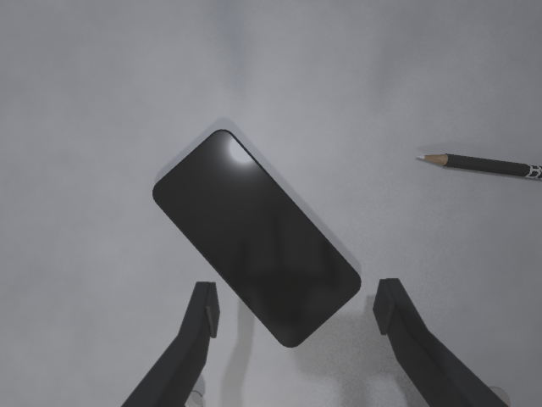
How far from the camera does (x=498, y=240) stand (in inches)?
9.29

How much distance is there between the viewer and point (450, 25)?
0.239 m

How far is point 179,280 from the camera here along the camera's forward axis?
238 millimetres

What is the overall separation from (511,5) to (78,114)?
34.2cm

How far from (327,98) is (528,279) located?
204 millimetres

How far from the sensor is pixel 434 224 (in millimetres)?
237

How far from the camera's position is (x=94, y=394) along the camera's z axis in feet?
0.779

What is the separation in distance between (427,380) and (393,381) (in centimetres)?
14.5

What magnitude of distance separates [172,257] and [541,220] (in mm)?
281

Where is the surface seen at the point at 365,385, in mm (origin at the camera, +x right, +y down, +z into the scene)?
(71, 137, 235)

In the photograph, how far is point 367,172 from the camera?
9.37 inches

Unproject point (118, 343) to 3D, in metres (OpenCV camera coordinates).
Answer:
(-0.116, 0.107, 0.238)

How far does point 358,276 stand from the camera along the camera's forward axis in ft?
0.751

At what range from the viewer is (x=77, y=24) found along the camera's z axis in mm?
242
